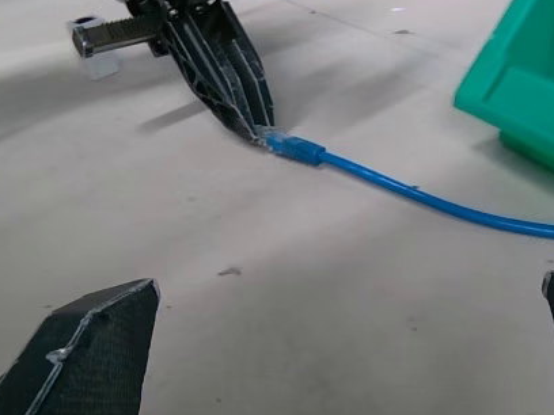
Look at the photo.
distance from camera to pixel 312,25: 38 cm
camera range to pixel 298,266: 19 cm
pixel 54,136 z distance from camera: 28 cm
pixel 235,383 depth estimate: 16 cm
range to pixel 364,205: 22 cm
